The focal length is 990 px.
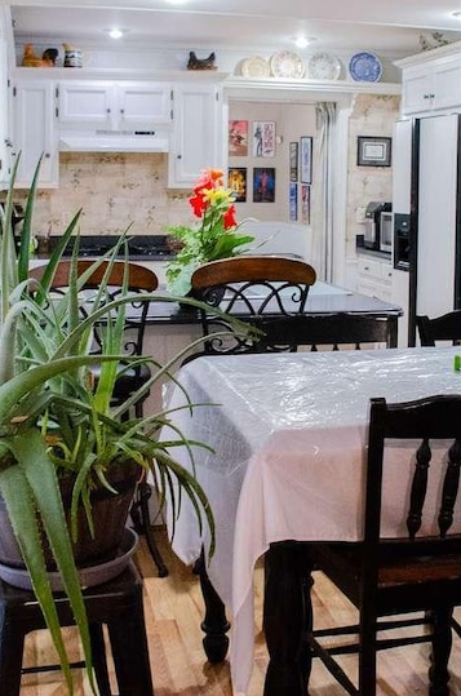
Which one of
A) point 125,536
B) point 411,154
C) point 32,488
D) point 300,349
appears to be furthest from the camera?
point 411,154

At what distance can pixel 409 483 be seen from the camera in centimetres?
216

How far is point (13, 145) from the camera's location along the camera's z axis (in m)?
6.65

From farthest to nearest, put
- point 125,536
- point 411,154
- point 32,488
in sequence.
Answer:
point 411,154 > point 125,536 > point 32,488

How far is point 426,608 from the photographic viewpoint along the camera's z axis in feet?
7.13

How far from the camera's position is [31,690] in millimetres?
2730

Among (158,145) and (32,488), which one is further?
(158,145)

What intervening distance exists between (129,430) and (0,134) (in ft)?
9.47

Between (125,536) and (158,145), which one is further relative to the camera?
(158,145)

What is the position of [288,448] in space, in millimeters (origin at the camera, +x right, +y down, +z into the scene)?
(125, 215, 2113)

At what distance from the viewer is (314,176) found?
27.1 feet

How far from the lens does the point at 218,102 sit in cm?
705

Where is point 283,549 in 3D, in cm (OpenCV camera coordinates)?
(12, 43, 214)

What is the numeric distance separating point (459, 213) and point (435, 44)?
1281mm

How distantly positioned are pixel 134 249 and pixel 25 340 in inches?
217

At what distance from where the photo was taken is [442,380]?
2629 millimetres

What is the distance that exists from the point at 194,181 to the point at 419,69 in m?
1.78

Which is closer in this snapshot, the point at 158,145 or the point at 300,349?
the point at 300,349

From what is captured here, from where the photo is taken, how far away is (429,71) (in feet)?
20.4

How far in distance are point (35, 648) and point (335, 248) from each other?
5288mm

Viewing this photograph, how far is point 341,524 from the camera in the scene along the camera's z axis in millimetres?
2151

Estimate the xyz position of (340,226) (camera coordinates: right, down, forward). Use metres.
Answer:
(0.85, -0.95, 7.62)

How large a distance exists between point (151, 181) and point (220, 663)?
504cm
